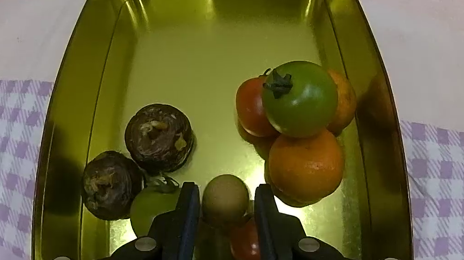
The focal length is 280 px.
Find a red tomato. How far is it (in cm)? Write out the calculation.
Pixel: (250, 110)
Endpoints: (248, 80), (260, 136)
Size in pixels = √((260 - 248)² + (136 - 80)²) = 57 px
True size ≈ 3.1 cm
Distance = focal length × true size / size in pixels = 280 × 3.1 / 57 = 15.2 cm
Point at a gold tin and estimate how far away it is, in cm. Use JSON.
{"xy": [176, 23], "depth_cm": 20.2}
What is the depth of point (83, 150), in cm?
15.8
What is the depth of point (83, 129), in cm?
15.9
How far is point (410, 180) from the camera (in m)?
0.145
